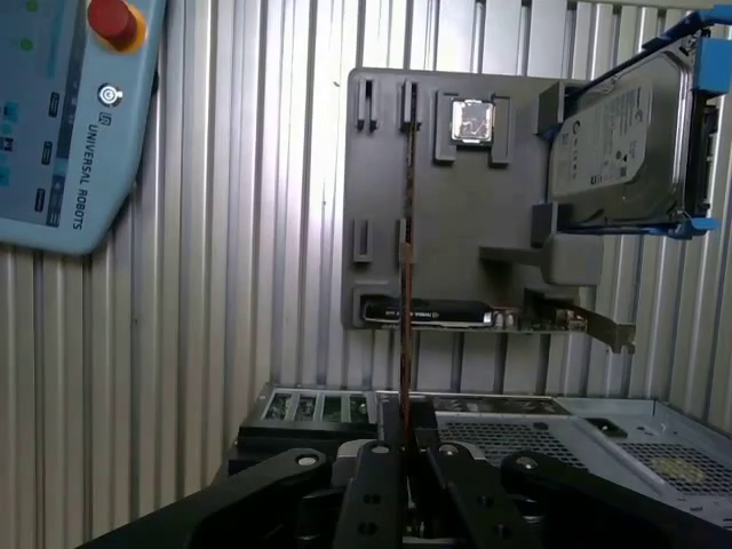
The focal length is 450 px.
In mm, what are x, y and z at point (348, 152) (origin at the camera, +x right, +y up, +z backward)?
(-15, 104, -371)

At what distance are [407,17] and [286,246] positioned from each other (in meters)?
0.214

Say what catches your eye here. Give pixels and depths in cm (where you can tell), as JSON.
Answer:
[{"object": "teach pendant", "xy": [57, 113], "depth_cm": 33.6}, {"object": "small square chip", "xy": [472, 120], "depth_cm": 36.2}, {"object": "metal bracket", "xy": [609, 329], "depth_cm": 28.2}, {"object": "ram", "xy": [406, 263]}]

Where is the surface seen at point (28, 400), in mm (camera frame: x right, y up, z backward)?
(-289, -104, -382)

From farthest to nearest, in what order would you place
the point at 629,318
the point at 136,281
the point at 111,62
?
1. the point at 629,318
2. the point at 136,281
3. the point at 111,62

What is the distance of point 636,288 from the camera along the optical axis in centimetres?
40.2

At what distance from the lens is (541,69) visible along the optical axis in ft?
1.238

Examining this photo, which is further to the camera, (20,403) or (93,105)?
(20,403)

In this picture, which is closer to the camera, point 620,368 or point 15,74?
point 15,74

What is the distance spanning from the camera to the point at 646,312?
0.404m

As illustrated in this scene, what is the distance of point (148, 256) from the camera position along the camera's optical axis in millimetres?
375

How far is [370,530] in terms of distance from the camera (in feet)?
0.269

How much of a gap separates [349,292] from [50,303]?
25.0 centimetres

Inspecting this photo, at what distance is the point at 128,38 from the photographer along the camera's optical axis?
322mm

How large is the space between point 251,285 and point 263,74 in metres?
0.173

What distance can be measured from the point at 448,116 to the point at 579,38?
5.31 inches

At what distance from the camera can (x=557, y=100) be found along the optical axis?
1.119 ft

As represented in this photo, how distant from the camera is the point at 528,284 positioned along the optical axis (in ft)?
1.271
